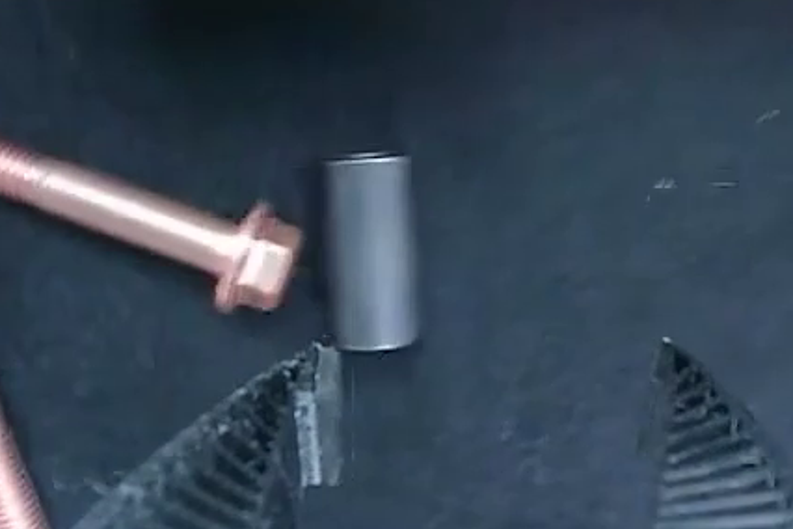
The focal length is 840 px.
<question>How long does the grey sleeve measure from end to end? Reply in plain English.</question>
<answer>From one end to the other, the grey sleeve is roughly 4 cm.</answer>
<question>Can you measure the grey sleeve at (x=369, y=250) to the copper bolt at (x=95, y=203)? Reply in plain English.</question>
<answer>In the real scene, the grey sleeve and the copper bolt are separated by 5 cm, point to point.</answer>
<question>distance camera the grey sleeve
Reply in plain English.</question>
<answer>Along the camera's viewing axis, the grey sleeve is 15 cm out.</answer>
